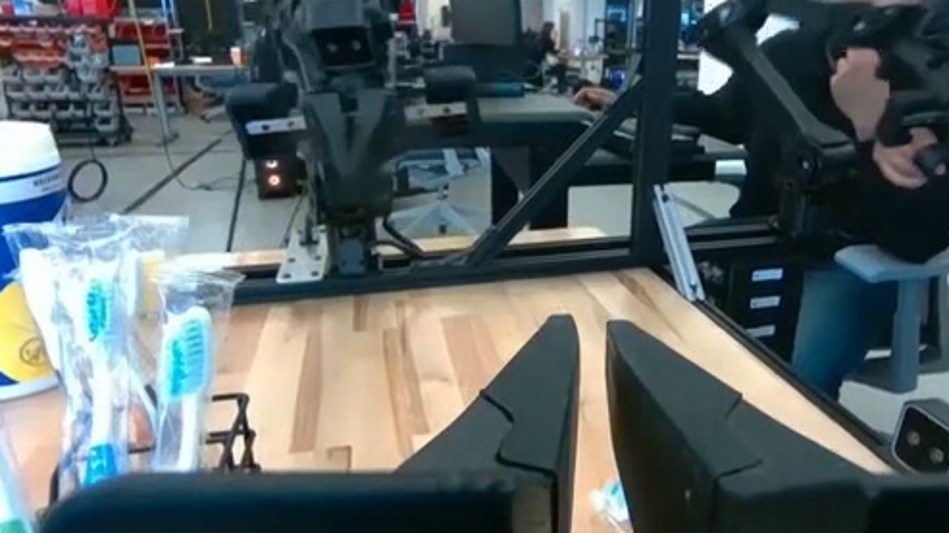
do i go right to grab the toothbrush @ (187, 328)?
No.
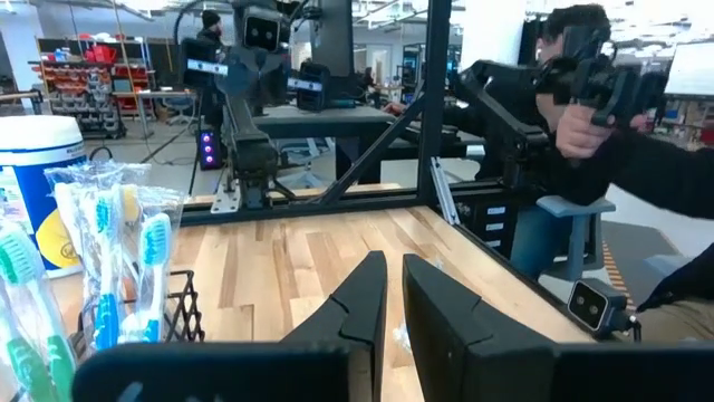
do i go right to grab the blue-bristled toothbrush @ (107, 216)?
No.
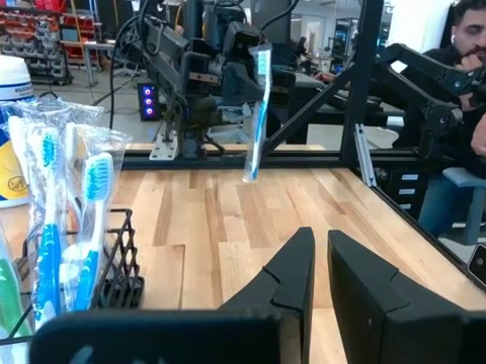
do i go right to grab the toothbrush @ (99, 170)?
No.
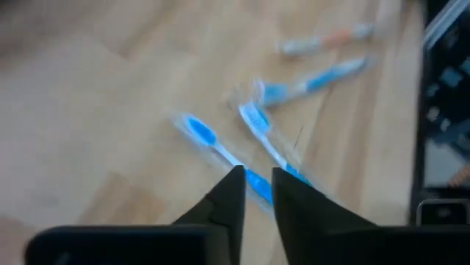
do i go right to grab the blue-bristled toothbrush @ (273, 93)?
Yes.
